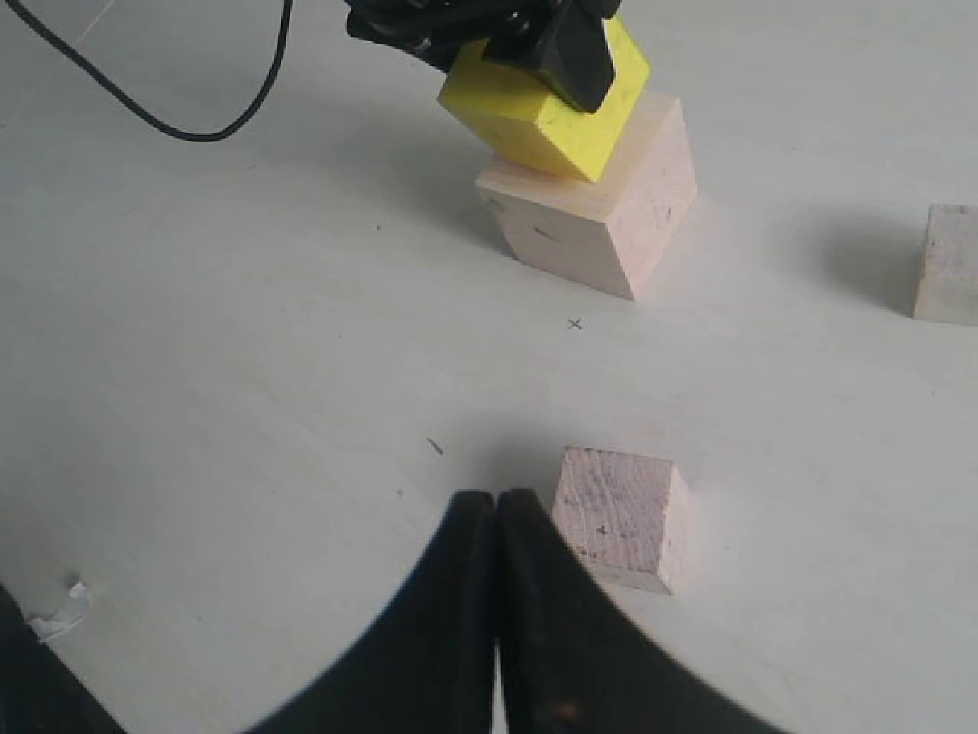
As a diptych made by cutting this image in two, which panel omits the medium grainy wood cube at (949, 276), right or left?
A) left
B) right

A

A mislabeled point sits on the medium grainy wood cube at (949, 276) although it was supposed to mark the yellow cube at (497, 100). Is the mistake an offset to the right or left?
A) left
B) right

B

